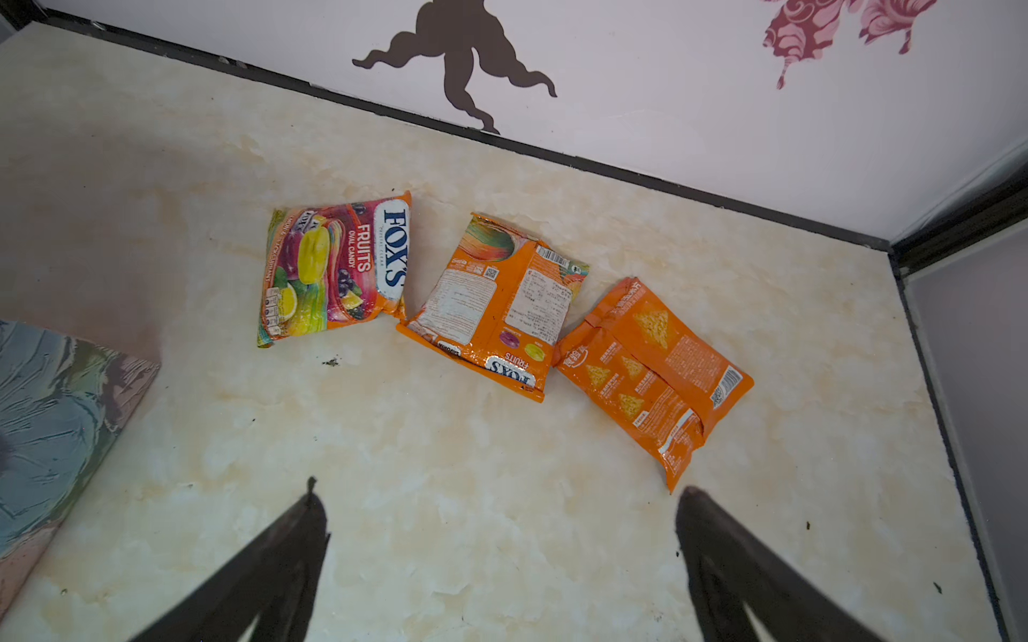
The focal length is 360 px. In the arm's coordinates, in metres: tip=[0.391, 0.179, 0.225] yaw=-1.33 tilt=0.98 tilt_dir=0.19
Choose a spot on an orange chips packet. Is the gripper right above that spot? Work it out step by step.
Orange chips packet: pixel (656, 372)
Where the gripper would land: (473, 516)
Offset right in the picture ~ 0.156 m
Offset up in the picture ~ 0.102 m
Picture right, in the arm's axes = (cos(yaw), sin(yaw)) = (cos(-1.33), sin(-1.33)) = (0.238, -0.971)
Picture up, in the arm's axes = (-sin(yaw), cos(yaw)) = (0.971, 0.238)
Move = offset right * picture right + offset up * picture up = 0.156 * (0.238, -0.971) + 0.102 * (0.971, 0.238) = (0.136, -0.127) m
Goal = tip + move = (0.391, 0.179) + (0.136, -0.127) = (0.527, 0.052) m
Distance to move = sqrt(0.136**2 + (-0.127)**2) = 0.186 m
Lined up (within 0.02 m)? 0.186 >= 0.02, so no
